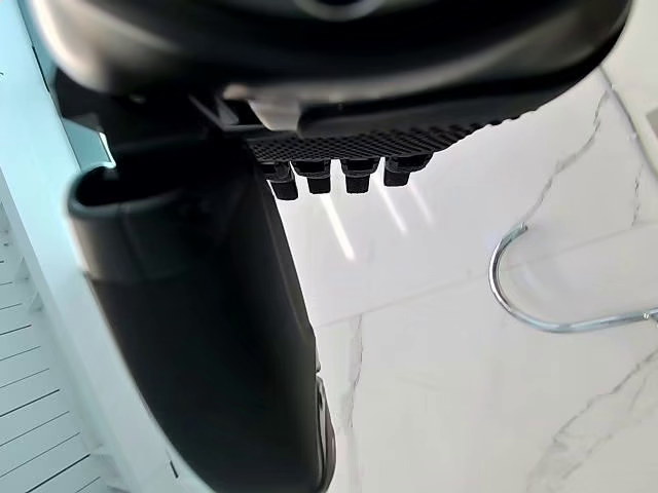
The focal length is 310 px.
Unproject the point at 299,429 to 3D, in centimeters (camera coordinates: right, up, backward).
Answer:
(-0.8, -4.0, -7.1)

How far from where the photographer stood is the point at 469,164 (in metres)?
0.697

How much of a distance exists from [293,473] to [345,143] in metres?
0.079

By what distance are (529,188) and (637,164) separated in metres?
0.172

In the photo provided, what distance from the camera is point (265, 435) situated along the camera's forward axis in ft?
0.215

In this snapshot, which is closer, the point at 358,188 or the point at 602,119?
the point at 358,188

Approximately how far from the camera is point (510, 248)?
682mm

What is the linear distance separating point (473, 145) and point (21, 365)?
104.71 inches

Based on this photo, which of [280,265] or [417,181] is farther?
[417,181]

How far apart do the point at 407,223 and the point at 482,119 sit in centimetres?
74.7

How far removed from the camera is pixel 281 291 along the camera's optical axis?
64 millimetres

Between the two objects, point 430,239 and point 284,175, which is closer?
point 284,175

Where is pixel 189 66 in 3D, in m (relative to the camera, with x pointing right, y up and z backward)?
(-0.021, 0.027, -0.045)

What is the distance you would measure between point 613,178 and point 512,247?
21.1 cm

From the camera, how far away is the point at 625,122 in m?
0.547

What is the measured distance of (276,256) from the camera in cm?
6.3

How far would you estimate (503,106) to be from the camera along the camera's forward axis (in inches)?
2.17

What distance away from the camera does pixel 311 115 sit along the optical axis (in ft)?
0.189

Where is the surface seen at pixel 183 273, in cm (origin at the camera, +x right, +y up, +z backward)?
(-2.4, -0.3, -4.9)

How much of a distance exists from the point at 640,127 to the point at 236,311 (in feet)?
2.463

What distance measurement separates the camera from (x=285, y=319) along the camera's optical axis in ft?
0.212

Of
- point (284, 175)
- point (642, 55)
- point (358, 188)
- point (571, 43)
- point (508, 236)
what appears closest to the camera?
point (571, 43)

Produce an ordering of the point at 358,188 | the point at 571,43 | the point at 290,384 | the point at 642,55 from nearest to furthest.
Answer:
the point at 571,43 < the point at 290,384 < the point at 358,188 < the point at 642,55
